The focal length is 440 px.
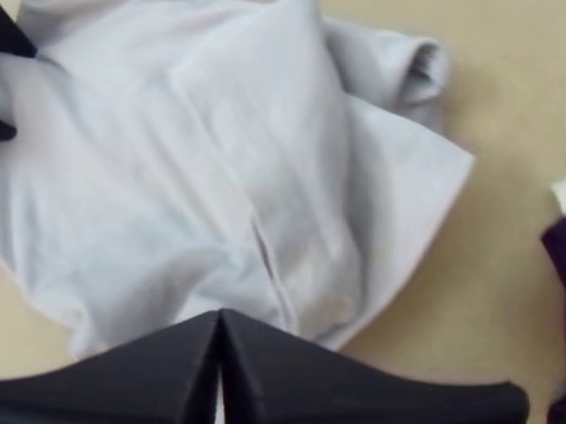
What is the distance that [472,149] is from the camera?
0.727ft

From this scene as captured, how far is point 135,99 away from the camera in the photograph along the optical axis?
0.674 feet

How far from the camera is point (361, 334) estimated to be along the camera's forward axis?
0.653 ft

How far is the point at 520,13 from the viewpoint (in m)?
0.237

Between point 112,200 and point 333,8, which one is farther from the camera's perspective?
point 333,8

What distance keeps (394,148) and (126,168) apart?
0.128 meters

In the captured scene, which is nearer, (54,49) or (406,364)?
(406,364)

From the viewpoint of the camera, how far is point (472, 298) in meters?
0.204

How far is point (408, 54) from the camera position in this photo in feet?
0.584

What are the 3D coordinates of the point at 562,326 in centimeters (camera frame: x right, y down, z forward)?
(15.2, 6.0, 19.4)

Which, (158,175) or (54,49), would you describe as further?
(54,49)

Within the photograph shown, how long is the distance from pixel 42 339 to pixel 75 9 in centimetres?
21.5

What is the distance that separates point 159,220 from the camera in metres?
0.205

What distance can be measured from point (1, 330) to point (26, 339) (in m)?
0.021

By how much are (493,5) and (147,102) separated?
225 mm

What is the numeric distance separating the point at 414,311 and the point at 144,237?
0.137 m

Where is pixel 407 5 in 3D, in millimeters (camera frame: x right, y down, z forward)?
(81, -127, 245)

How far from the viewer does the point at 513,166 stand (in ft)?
0.710

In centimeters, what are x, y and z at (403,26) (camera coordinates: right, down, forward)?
(7.6, -11.1, 24.2)

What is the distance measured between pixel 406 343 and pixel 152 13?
0.217 meters

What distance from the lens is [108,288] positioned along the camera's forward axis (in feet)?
0.627
